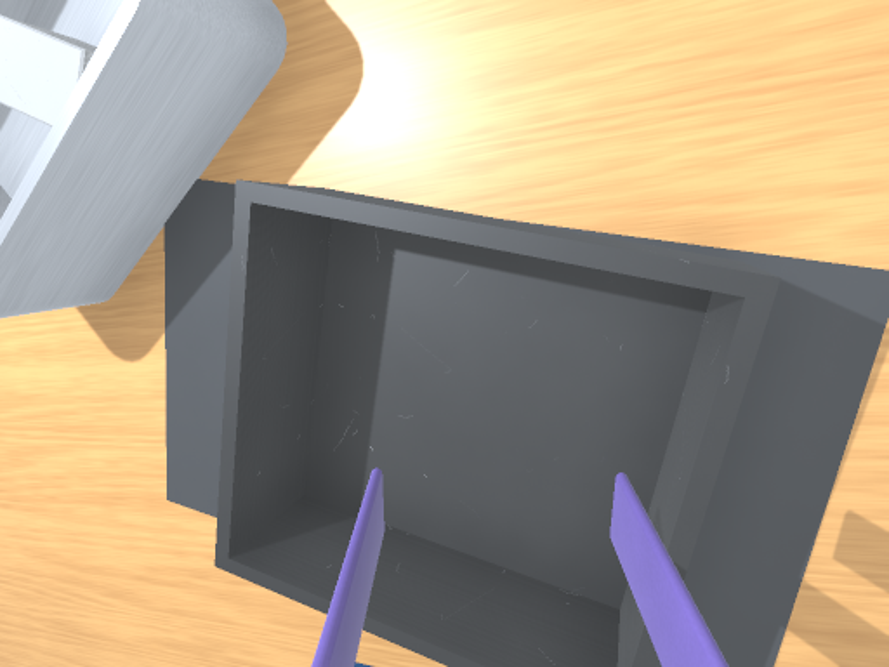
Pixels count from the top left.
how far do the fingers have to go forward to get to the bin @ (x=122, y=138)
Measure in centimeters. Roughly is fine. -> Something like 13cm.
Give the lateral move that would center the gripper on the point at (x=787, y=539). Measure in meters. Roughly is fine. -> 0.14m to the right, approximately.
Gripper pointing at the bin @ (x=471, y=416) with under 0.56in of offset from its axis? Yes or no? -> No
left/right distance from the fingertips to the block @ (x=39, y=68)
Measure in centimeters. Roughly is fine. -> Looks like 22cm to the left.
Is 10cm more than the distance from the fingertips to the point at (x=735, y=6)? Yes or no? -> No
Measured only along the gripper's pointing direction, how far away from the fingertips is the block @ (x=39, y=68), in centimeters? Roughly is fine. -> I'd say 16cm.
